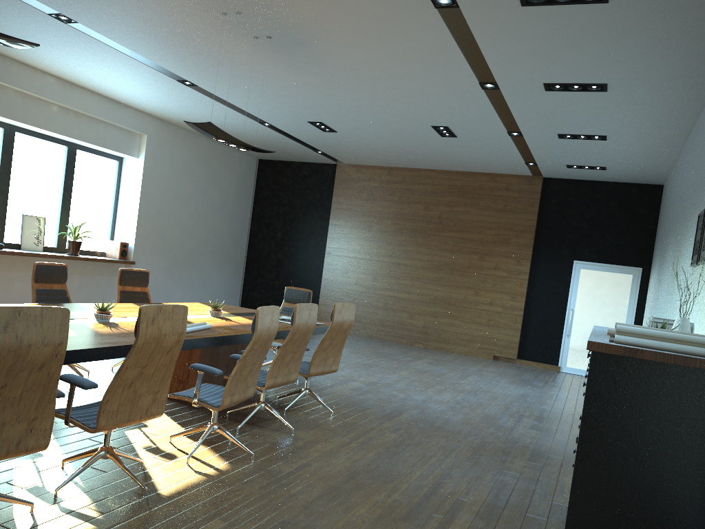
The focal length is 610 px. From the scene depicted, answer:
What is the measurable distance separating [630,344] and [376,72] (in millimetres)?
4609

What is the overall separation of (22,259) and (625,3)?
28.1ft

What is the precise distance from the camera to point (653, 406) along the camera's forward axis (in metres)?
3.46

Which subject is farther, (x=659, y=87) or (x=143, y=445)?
(x=659, y=87)

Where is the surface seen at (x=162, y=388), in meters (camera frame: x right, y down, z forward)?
(-1.17, 0.59, 3.75)

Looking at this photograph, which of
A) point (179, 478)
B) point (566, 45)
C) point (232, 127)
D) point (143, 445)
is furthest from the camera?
point (232, 127)

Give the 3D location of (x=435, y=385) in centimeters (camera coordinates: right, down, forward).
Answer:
(115, 129, 847)

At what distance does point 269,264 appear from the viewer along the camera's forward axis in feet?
46.9

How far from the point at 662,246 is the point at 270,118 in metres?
6.51

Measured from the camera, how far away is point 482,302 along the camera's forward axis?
12.3 m

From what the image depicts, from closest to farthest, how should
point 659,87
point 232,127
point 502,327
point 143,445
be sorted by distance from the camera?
point 143,445 < point 659,87 < point 232,127 < point 502,327

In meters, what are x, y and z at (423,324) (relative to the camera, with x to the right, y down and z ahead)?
(1.49, 0.66, 12.75)

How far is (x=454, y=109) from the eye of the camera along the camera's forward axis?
26.5 feet

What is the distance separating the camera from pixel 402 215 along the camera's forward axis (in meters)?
13.0

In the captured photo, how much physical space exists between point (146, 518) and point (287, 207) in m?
11.3

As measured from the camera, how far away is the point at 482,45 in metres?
5.78

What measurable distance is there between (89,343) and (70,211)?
7.50m

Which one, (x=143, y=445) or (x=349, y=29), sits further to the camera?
(x=349, y=29)

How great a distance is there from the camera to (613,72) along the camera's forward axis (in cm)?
602

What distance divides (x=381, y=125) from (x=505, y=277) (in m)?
4.38

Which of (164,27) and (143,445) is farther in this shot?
(164,27)

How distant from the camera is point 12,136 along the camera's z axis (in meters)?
9.16

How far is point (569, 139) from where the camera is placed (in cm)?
881
